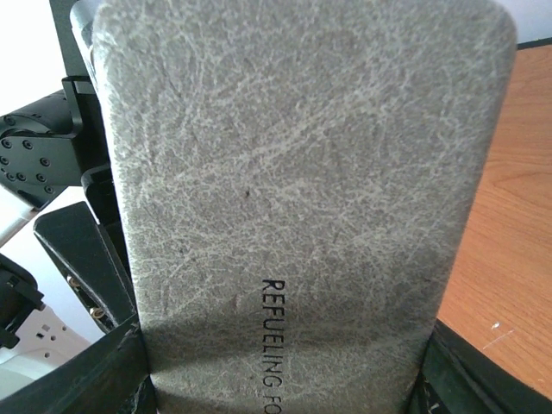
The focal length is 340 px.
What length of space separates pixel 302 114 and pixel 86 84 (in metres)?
0.202

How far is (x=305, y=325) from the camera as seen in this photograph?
0.071 m

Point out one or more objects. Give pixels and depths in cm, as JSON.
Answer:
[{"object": "printing", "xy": [274, 345], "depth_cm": 7.4}]

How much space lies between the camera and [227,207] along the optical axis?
0.059 m

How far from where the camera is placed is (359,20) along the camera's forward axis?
0.048 meters

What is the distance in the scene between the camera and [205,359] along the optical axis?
0.244ft

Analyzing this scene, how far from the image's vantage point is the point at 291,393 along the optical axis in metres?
0.080

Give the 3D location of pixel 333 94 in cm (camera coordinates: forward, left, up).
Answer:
(5.2, -0.9, 1.7)

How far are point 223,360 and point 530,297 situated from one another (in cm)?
31.8

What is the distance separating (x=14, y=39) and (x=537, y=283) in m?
0.796

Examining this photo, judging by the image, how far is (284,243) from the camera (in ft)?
0.203

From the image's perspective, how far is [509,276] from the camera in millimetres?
313

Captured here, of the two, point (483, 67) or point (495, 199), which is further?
point (495, 199)

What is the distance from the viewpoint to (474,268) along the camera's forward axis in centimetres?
34.6

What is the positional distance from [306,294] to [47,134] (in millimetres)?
213

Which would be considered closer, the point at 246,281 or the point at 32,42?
the point at 246,281

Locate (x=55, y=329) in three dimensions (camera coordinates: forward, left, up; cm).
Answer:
(39.1, 25.8, -14.6)

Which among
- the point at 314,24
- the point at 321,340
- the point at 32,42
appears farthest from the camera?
the point at 32,42
